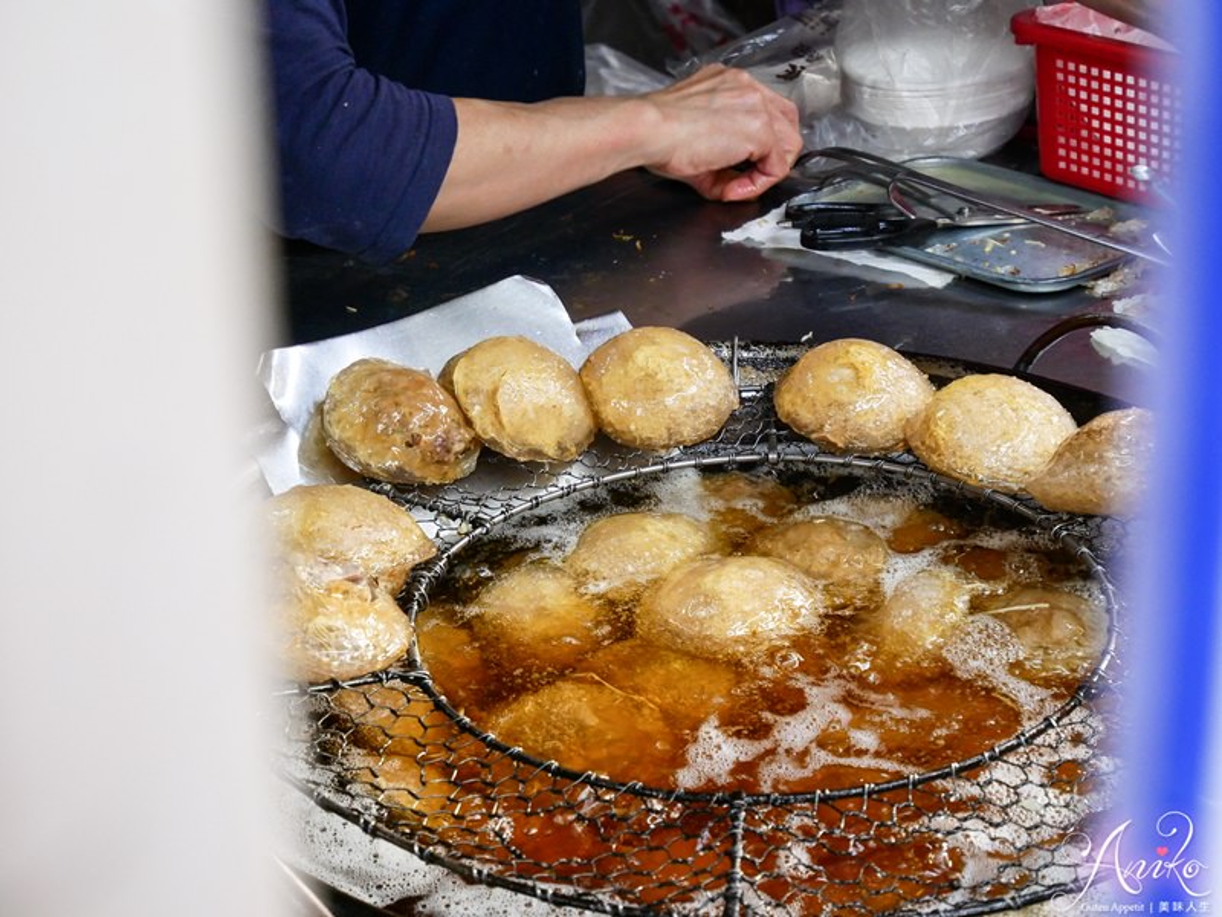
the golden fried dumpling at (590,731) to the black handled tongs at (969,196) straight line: 0.58m
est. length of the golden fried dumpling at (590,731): 0.09m
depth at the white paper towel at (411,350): 1.24m
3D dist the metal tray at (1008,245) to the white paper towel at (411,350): 0.45m
